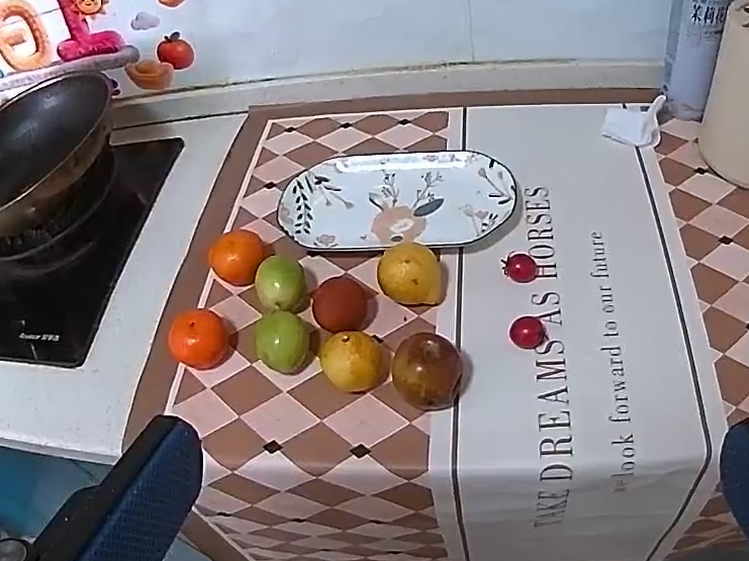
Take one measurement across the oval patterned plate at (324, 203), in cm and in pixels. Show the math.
Actual span ≈ 28.5 cm
Opposite edges: (277, 208), (520, 196)
Apparent span = sqrt((520 - 277)^2 + (208 - 196)^2) = 243 px
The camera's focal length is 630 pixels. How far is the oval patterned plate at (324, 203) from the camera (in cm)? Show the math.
Distance from the camera = focal length * actual span / apparent span = 630 * 28.5 / 243 = 73.9 cm
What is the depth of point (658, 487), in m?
0.53
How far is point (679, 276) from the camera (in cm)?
63.6
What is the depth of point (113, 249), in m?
0.72
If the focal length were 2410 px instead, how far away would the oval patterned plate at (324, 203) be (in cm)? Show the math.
Distance from the camera = focal length * actual span / apparent span = 2410 * 28.5 / 243 = 282.7 cm
